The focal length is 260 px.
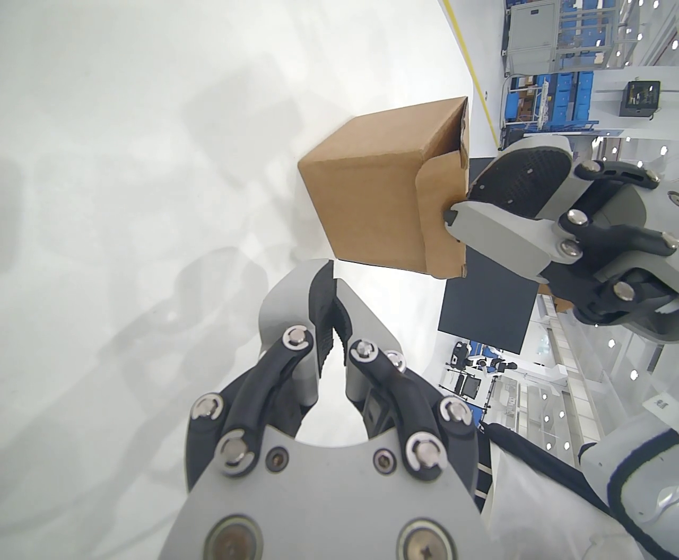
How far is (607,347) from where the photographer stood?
198.24 inches

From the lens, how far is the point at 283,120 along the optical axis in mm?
141

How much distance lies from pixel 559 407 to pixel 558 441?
89.8cm

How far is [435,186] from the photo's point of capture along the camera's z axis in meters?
0.124

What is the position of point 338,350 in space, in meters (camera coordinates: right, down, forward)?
(0.007, 0.064, 0.241)

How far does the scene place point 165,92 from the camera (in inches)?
3.67

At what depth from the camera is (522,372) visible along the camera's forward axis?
6.046 m

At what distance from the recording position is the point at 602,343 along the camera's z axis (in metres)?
5.190

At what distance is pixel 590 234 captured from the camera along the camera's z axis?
9.7 cm

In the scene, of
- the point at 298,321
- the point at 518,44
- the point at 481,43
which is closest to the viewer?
the point at 298,321

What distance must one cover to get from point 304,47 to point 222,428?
19.5 cm

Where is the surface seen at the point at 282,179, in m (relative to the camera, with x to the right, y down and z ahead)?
(-0.029, -0.061, 0.149)

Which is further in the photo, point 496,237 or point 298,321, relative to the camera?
point 496,237

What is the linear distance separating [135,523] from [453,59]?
1.872ft

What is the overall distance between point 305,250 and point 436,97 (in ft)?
1.001

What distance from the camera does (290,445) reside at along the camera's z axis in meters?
0.061

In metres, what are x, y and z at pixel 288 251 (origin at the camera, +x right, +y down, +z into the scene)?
(-0.028, -0.020, 0.163)

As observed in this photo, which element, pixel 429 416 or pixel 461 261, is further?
pixel 461 261

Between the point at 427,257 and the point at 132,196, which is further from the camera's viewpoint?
the point at 427,257

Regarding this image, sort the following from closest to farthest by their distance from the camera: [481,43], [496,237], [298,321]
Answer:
[298,321], [496,237], [481,43]

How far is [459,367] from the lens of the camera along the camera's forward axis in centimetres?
559.6

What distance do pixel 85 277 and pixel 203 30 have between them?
11.0 cm

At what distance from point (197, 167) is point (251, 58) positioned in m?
0.064
